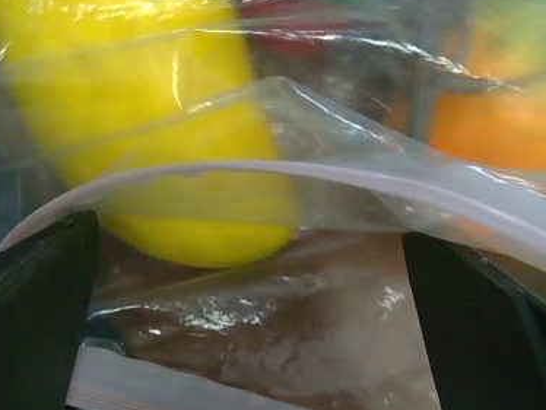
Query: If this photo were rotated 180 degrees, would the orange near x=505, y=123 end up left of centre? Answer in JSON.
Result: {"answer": "yes"}
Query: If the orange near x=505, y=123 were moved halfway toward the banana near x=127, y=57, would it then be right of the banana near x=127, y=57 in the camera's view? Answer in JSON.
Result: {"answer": "yes"}
